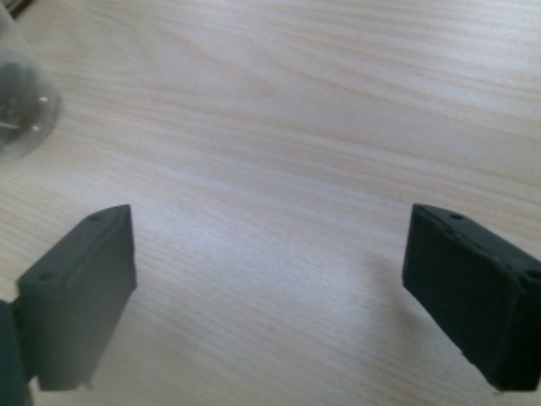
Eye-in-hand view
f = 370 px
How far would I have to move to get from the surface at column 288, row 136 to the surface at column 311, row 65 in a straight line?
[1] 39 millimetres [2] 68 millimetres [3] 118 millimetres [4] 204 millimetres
1
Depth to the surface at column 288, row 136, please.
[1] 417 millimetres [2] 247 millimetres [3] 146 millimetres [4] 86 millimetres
3
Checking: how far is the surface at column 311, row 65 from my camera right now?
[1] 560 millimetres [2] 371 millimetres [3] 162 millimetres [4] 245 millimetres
3
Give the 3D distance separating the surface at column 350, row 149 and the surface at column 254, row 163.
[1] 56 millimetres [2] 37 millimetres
2
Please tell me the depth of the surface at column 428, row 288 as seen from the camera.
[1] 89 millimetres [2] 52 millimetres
1
